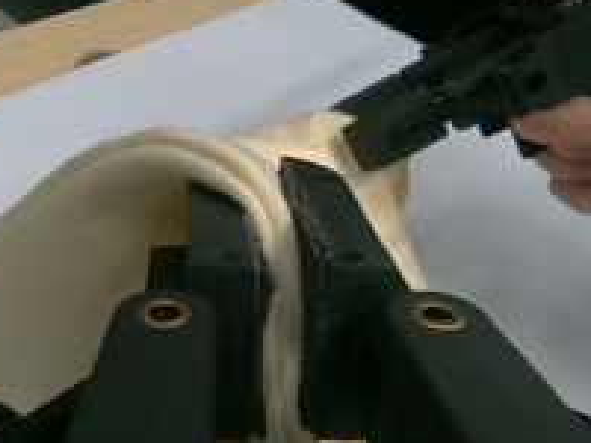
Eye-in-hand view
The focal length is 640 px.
**Question:** Check which of point 548,107 and point 226,84 is farther from the camera.
**Answer:** Point 226,84 is further away.

**Question:** Check which of point 530,273 and point 296,225 is farther from the camera.
**Answer:** Point 530,273 is further away.

**Question:** Check which of point 429,400 and point 1,155 is farther from the camera.
**Answer:** Point 1,155 is further away.

**Question:** How far would I have to move to get from point 429,400 to point 226,84 in a straight line?
**Answer:** The distance is about 43.0cm.

**Question:** How far off is point 548,107 from point 415,367?
**Answer:** Somewhere around 24.8cm.

**Question:** What is the distance between the camera and point 415,367?
**Answer:** About 6.6cm from the camera.

